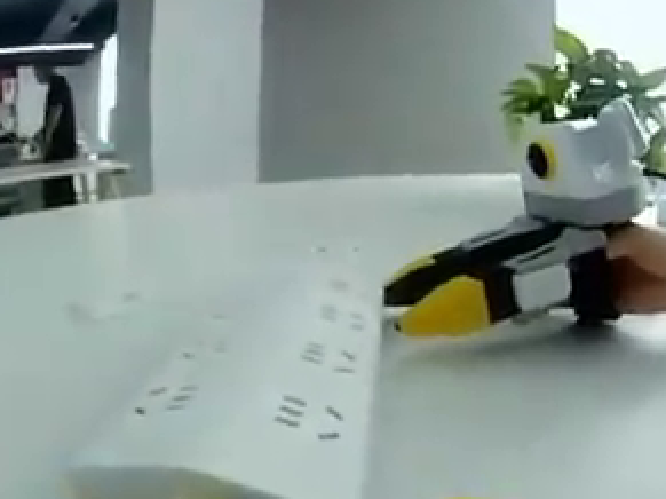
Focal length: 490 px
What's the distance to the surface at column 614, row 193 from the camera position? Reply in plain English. The surface at column 614, row 193 sits about 25.2 centimetres away.
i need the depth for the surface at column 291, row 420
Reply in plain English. 14.9 centimetres from the camera.
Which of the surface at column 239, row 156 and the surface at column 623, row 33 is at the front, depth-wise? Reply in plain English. The closer one is the surface at column 623, row 33.
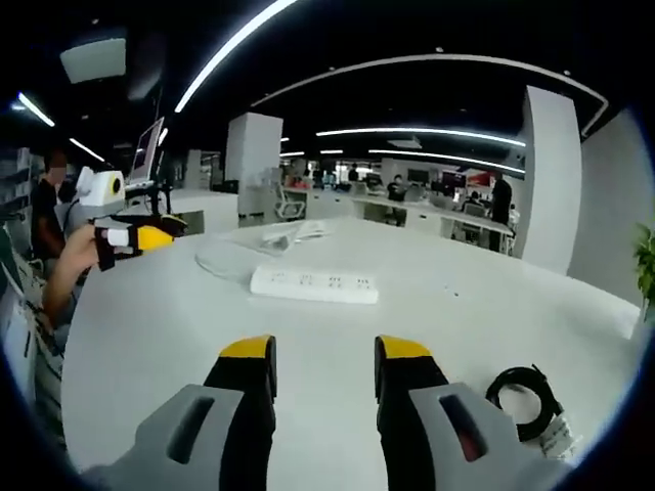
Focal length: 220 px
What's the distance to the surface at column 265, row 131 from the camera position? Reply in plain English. The surface at column 265, row 131 sits about 407.1 centimetres away.
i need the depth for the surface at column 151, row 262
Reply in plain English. 39.1 centimetres from the camera.
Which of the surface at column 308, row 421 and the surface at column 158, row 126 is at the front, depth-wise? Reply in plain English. The closer one is the surface at column 308, row 421.
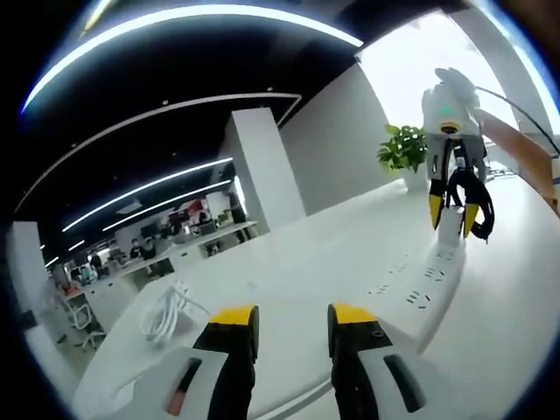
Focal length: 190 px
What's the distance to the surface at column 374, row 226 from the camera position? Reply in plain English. The surface at column 374, row 226 sits about 48.4 centimetres away.
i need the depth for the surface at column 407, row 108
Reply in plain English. 165.2 centimetres from the camera.
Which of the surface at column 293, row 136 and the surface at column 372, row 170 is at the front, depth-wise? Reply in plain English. The closer one is the surface at column 372, row 170.
